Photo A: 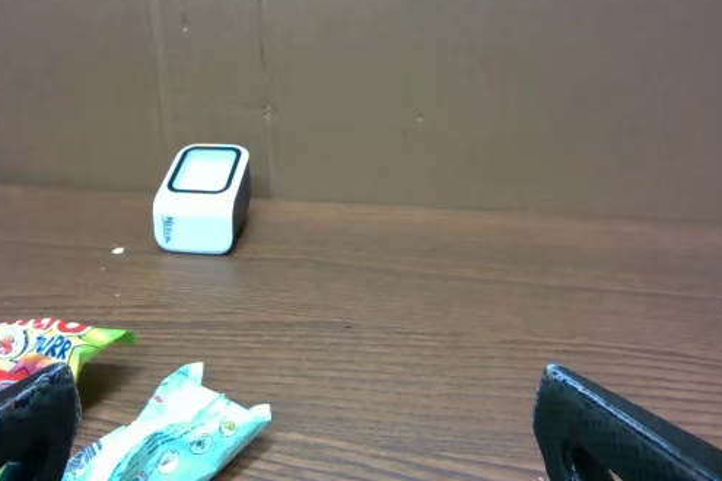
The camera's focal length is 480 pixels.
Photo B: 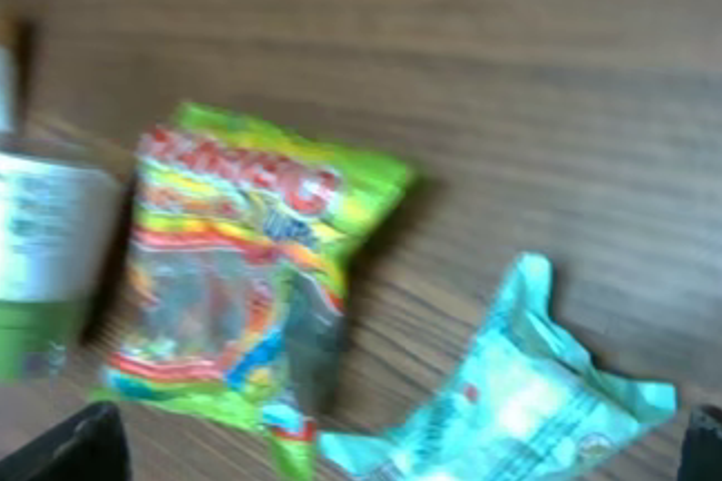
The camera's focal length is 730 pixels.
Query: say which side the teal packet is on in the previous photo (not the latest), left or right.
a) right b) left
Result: b) left
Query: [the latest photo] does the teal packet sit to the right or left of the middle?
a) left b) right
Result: b) right
